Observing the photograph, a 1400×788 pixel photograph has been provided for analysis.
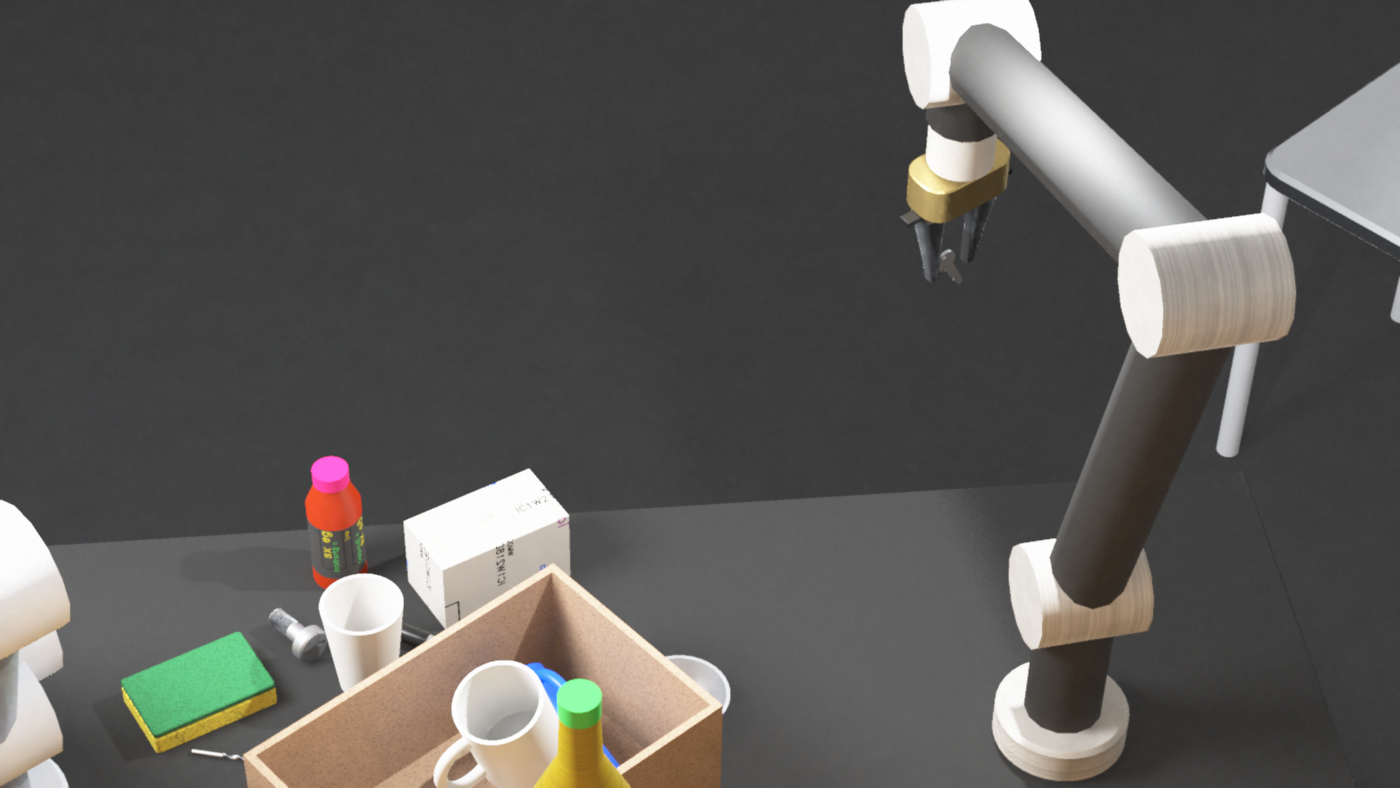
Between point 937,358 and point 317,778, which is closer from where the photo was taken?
point 317,778

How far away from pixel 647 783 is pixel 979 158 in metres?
0.575

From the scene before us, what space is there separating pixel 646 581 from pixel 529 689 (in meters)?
0.290

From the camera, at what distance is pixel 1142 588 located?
2.121 meters

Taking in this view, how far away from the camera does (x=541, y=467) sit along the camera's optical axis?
3545 mm

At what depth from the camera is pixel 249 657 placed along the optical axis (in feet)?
7.487

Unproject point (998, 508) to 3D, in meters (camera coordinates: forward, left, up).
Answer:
(2.458, -0.262, -0.100)

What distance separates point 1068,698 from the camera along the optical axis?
2.193 metres

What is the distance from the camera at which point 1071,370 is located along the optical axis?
12.124 feet

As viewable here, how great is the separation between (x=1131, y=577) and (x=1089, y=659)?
0.276 feet

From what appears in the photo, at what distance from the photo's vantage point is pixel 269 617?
232.3 cm

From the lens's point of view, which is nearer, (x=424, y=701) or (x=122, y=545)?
(x=424, y=701)

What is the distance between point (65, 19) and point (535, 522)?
219.9cm

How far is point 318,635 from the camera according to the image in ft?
7.544

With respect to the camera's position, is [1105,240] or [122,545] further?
[122,545]

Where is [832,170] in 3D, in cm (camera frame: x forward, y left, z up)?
(400.6, -18.9, 31.9)

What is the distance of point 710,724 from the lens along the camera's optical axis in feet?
6.978

